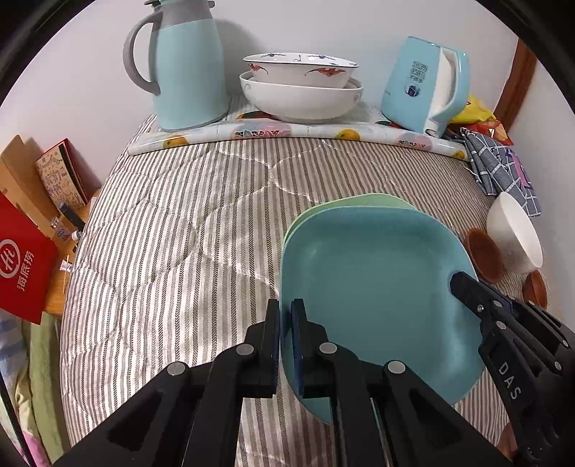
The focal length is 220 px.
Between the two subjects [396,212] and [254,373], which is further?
[396,212]

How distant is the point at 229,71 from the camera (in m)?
0.32

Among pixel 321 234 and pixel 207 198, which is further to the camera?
pixel 207 198

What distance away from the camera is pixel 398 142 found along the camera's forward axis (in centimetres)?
28.5

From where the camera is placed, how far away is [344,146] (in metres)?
0.28

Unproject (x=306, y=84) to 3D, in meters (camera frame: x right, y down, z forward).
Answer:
(0.029, -0.216, 0.229)

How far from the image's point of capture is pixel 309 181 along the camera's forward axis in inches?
9.46

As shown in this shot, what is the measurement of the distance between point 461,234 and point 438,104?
9.19 inches

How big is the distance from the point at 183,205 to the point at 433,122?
0.42 metres

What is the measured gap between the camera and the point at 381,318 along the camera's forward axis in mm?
136

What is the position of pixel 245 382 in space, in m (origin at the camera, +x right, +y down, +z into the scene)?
(-0.013, 0.045, 0.065)

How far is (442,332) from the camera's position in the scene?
0.406 ft

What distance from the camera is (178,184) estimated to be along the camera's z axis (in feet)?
0.77

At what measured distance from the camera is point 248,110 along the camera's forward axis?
0.33m

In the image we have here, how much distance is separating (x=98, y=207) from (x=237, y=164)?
0.659 ft

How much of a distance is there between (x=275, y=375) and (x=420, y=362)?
0.382 ft

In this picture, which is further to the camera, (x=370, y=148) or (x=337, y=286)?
(x=370, y=148)

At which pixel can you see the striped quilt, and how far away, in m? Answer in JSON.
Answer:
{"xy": [162, 234], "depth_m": 0.200}
